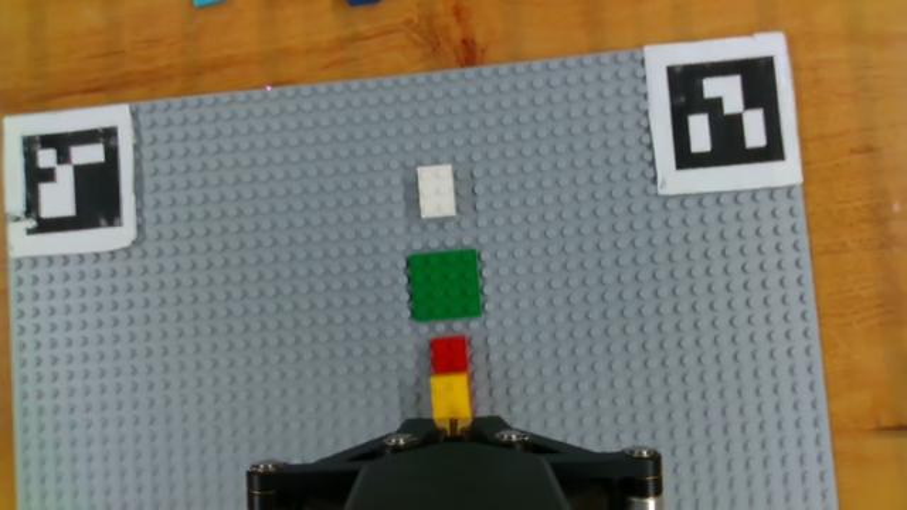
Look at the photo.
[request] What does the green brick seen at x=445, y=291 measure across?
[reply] It measures about 31 mm.
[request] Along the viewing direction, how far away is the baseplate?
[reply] 304 mm.
